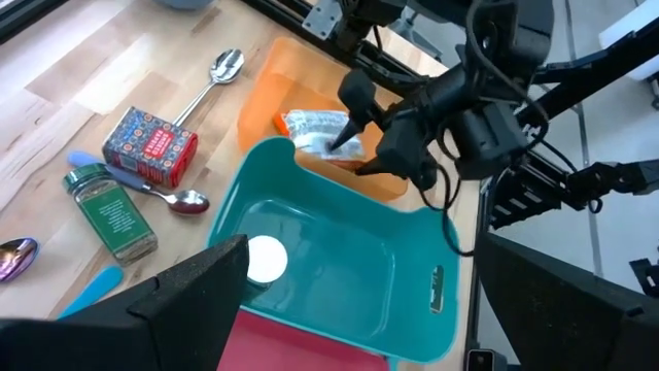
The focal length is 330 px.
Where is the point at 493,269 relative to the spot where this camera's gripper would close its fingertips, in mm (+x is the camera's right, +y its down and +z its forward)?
(36, 4, -14)

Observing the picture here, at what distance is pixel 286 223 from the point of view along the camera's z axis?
0.45m

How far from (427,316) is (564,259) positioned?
2.20 m

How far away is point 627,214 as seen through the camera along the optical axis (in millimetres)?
2628

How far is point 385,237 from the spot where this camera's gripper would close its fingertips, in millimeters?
390

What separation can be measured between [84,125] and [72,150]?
38mm

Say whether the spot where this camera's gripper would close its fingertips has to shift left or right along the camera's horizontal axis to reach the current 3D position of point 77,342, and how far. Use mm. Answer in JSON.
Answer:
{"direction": "left", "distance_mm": 44}

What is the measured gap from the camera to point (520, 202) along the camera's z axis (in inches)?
30.70

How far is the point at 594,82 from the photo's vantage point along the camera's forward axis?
52.7 centimetres

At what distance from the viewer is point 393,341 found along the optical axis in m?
0.42

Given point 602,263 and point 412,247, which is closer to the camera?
point 412,247

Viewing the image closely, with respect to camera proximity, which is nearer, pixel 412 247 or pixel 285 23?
pixel 412 247

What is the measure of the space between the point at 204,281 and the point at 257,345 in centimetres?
34.7

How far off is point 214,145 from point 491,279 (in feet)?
1.40

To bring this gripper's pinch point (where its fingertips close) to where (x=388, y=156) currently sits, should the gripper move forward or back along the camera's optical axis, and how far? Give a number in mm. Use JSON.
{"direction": "forward", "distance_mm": 274}

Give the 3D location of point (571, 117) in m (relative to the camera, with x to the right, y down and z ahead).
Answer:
(2.115, -0.625, 2.916)

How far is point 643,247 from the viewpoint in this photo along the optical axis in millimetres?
2516

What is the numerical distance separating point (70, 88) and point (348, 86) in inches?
13.59

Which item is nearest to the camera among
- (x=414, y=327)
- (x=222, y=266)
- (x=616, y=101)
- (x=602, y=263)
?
(x=222, y=266)

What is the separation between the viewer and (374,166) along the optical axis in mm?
459

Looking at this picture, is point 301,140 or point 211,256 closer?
point 211,256

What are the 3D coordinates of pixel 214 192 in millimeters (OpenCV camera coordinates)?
(-153, 4, 433)

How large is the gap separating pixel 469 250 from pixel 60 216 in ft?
1.90

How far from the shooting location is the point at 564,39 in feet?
11.12

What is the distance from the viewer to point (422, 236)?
45.1 centimetres

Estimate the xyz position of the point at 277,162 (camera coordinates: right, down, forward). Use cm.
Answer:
(-6.4, -3.1, 39.3)

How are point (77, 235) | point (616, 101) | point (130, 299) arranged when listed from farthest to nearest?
point (616, 101) > point (77, 235) > point (130, 299)
